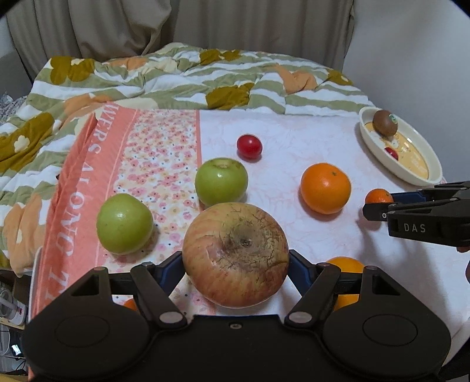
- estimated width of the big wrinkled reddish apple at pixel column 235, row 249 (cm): 6
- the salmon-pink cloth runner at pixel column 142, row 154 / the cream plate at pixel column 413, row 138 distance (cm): 51
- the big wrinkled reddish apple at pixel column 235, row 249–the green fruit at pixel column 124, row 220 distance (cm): 10
